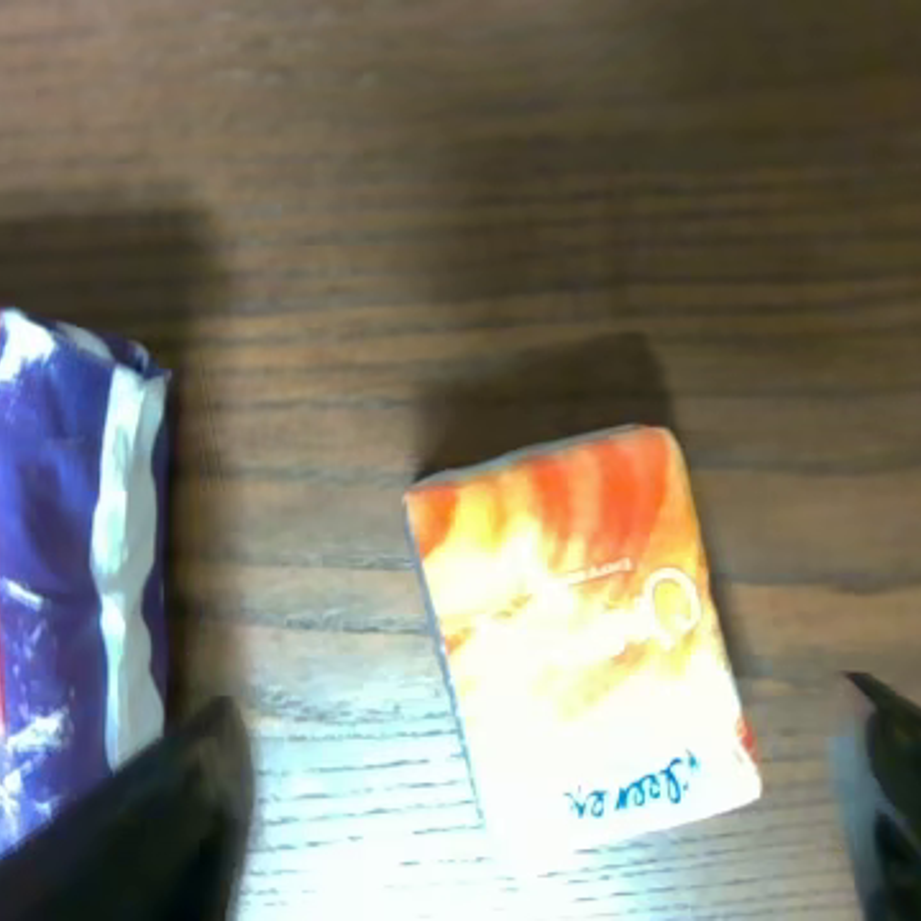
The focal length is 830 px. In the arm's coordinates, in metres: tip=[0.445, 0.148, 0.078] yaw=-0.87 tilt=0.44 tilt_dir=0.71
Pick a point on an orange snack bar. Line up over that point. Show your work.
Orange snack bar: at (564, 566)
Going straight down, the gripper lands at: (520, 666)
Error right in the picture ≈ 0.008 m
Error up in the picture ≈ 0.017 m
Picture right, in the arm's axes = (cos(yaw), sin(yaw)) = (cos(-0.87), sin(-0.87)) = (0.645, -0.764)
Picture up, in the arm's axes = (-sin(yaw), cos(yaw)) = (0.764, 0.645)
Move = error right × picture right + error up × picture up = 0.008 × (0.645, -0.764) + 0.017 × (0.764, 0.645) = (0.018, 0.005) m
Target = tip + move = (0.445, 0.148) + (0.018, 0.005) = (0.463, 0.153) m
Length of the move = √(0.018² + 0.005²) = 0.019 m
Lined up before moving (within 0.02 m)? 0.019 < 0.02, so yes
